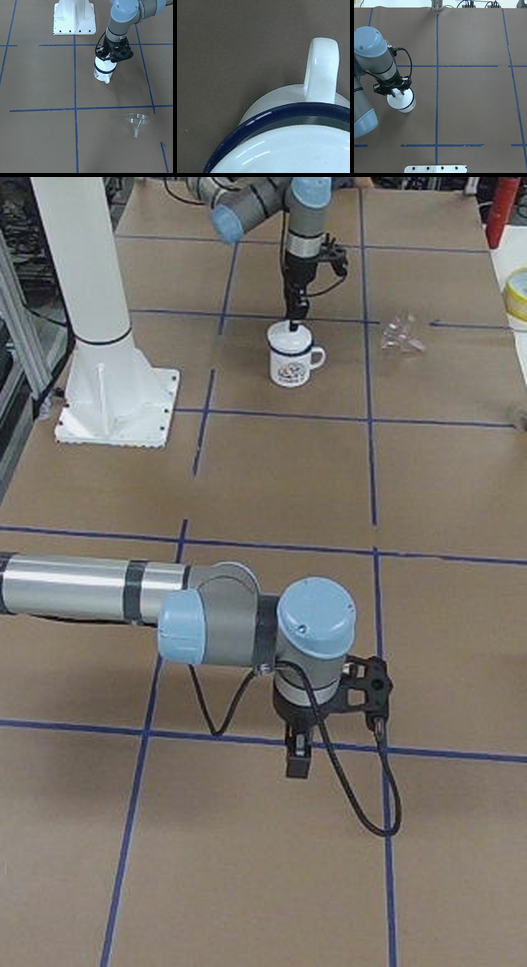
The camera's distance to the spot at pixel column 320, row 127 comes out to 170 mm.
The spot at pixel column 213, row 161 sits 198 mm from the camera.
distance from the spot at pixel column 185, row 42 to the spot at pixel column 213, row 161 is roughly 114 mm
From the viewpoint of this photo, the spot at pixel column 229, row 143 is 195 mm away.
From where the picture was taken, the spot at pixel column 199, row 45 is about 284 mm away.
